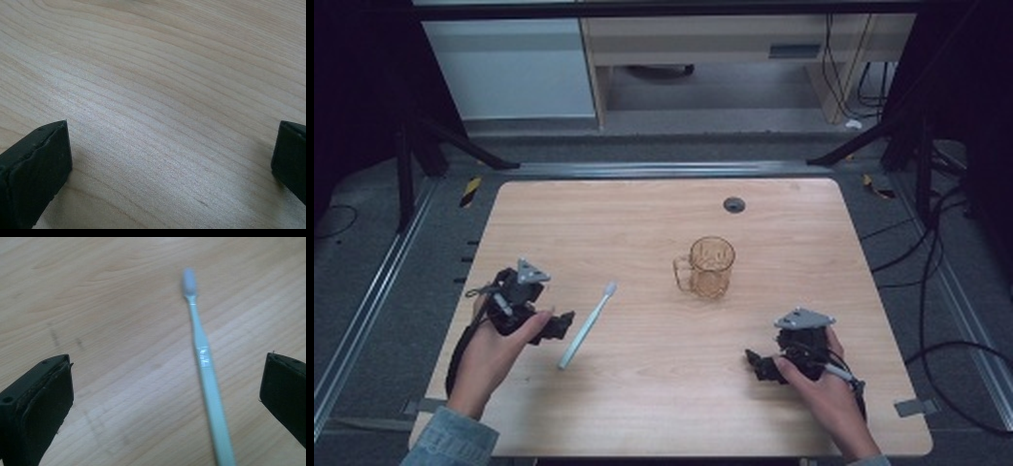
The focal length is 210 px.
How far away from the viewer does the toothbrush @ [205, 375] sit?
Roughly 185 mm

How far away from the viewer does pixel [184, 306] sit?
Roughly 214 mm

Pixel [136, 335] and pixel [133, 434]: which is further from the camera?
Pixel [136, 335]

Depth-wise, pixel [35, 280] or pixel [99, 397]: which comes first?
Pixel [99, 397]

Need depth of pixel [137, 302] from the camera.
Roughly 219 mm

